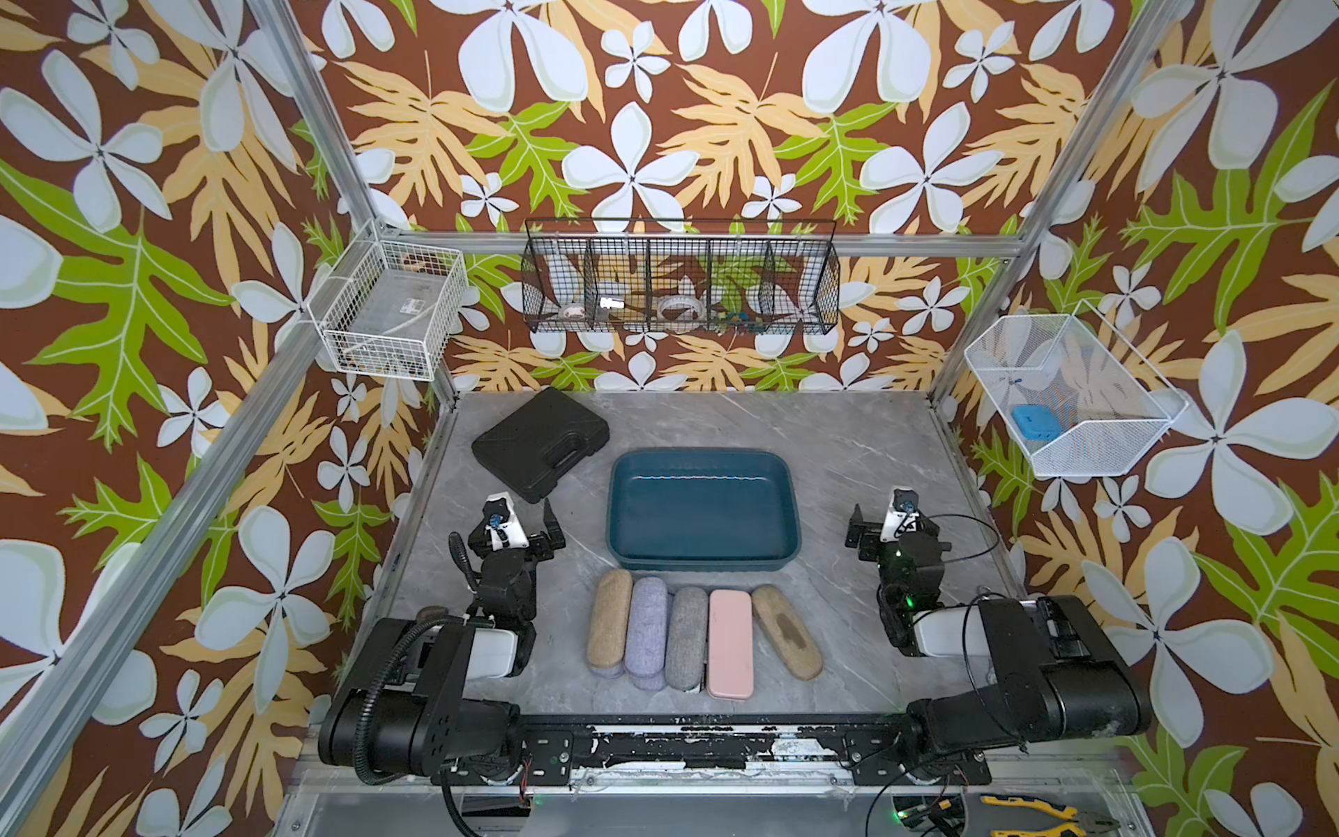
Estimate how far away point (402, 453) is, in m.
1.06
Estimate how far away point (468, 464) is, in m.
1.09
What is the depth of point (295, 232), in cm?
74.7
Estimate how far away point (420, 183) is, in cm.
88.0
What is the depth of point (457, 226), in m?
0.94
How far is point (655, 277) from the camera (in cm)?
99.1
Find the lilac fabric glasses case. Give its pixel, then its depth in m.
(645, 643), 0.798 m
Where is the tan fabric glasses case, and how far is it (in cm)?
(611, 605), 83.8 cm
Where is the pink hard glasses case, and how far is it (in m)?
(731, 610), 0.835 m
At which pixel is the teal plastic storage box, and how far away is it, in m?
(739, 514), 1.023 m
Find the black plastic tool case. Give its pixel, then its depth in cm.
(527, 450), 105.8 cm
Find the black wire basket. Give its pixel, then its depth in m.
(591, 275), 0.978 m
